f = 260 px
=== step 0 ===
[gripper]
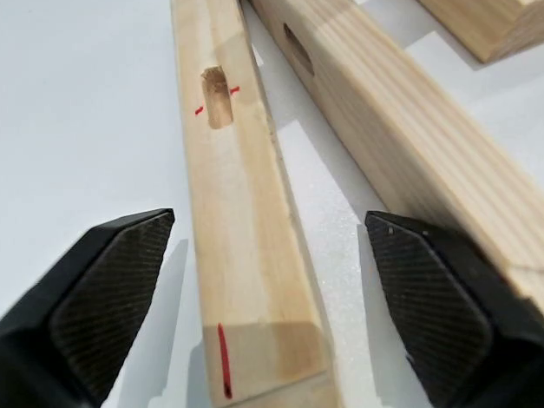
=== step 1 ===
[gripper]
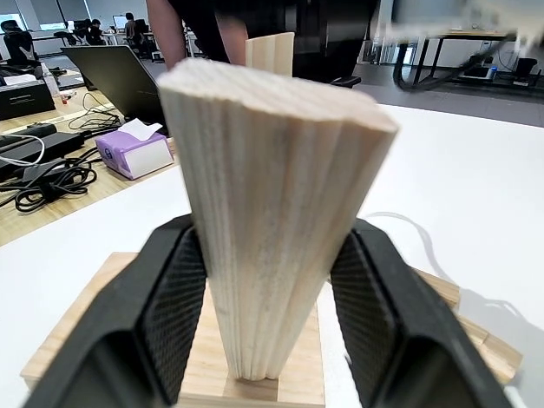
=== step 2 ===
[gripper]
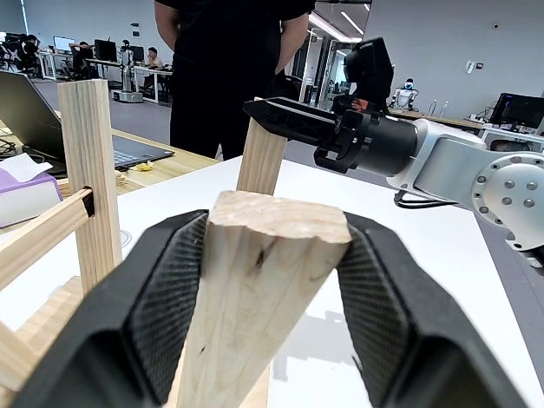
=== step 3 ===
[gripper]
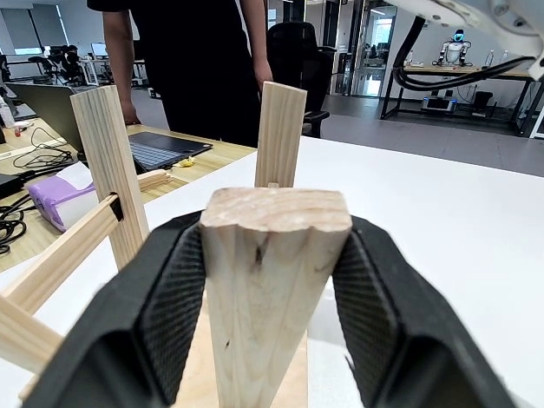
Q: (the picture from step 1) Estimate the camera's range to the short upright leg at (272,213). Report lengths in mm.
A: 63
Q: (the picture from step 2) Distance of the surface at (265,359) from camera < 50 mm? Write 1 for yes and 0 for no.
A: 0
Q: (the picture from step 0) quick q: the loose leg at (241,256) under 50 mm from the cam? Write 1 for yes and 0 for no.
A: 0
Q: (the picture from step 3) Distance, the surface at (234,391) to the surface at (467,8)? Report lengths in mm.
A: 263
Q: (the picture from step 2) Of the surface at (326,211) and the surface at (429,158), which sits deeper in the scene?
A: surface at (429,158)
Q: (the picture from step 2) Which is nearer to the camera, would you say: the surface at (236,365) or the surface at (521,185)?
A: surface at (236,365)
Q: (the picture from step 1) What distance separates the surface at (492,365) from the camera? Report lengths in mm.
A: 189
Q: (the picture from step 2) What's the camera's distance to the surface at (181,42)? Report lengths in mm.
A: 938
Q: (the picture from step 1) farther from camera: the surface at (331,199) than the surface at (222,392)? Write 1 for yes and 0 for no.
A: 0
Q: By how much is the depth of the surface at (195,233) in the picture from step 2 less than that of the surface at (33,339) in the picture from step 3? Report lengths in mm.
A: 23
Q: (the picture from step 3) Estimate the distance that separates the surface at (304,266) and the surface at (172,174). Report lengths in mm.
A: 658
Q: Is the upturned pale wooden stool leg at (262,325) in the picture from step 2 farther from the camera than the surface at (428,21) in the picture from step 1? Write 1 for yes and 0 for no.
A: 0
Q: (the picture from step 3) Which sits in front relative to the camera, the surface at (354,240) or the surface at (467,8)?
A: surface at (354,240)
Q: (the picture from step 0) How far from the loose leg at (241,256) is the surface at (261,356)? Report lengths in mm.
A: 28
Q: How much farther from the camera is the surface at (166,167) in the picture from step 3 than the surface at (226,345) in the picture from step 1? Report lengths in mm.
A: 598
